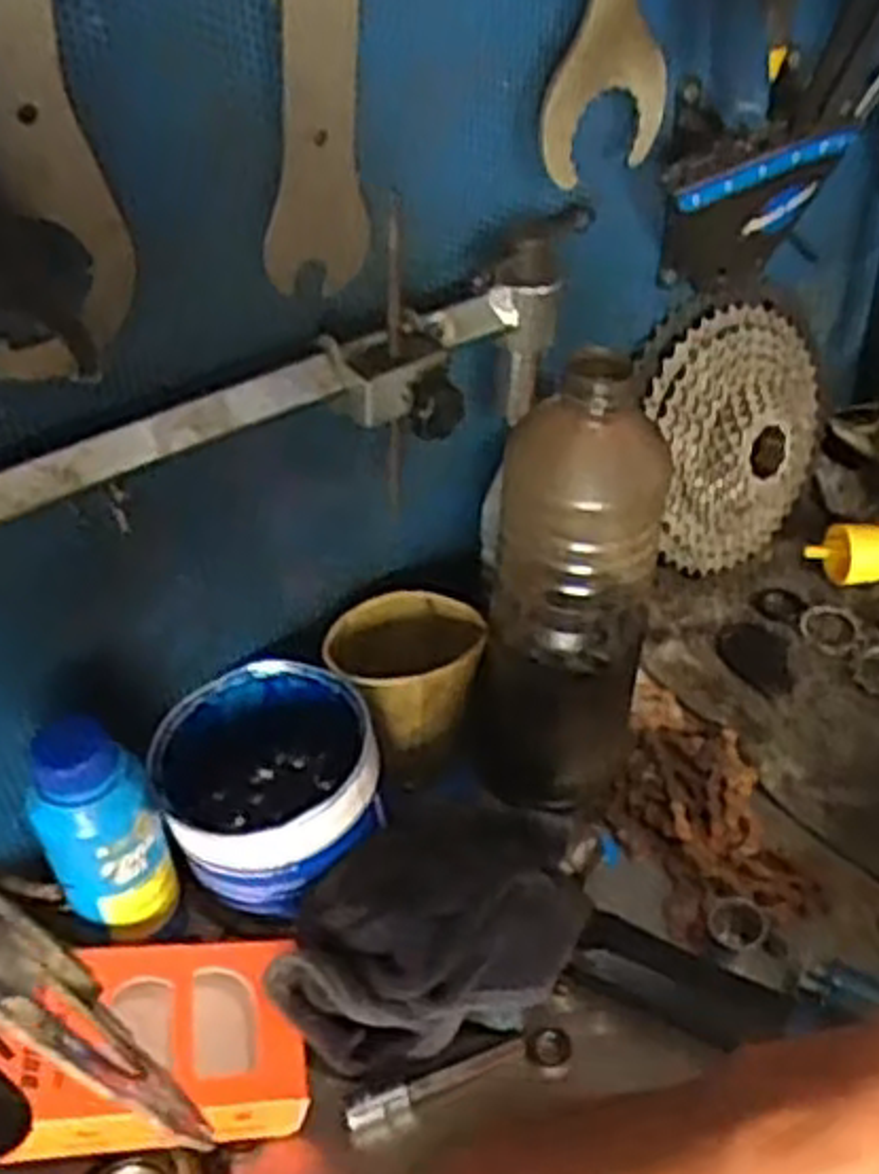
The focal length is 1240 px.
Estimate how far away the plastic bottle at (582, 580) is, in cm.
59.6
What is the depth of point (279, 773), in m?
0.558
